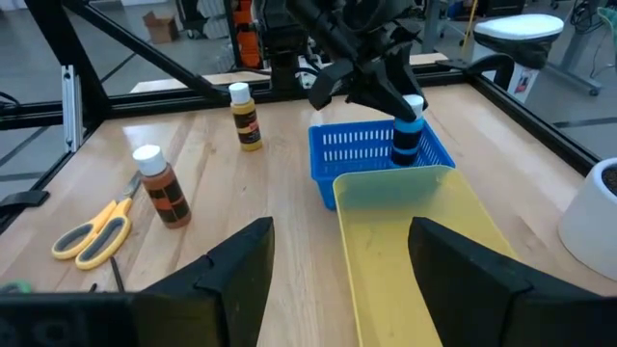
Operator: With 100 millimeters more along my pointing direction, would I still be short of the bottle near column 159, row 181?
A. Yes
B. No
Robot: A. Yes
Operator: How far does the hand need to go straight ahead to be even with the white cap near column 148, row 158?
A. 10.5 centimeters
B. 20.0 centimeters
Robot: B. 20.0 centimeters
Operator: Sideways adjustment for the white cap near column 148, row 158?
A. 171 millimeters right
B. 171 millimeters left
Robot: B. 171 millimeters left
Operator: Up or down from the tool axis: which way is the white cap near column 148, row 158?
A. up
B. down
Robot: B. down
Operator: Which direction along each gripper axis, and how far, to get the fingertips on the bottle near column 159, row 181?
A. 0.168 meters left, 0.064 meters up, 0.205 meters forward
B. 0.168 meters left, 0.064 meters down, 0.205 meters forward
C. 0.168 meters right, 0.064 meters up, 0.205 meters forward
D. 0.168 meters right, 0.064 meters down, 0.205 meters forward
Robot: B. 0.168 meters left, 0.064 meters down, 0.205 meters forward
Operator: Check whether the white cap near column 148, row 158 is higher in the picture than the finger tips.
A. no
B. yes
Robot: B. yes
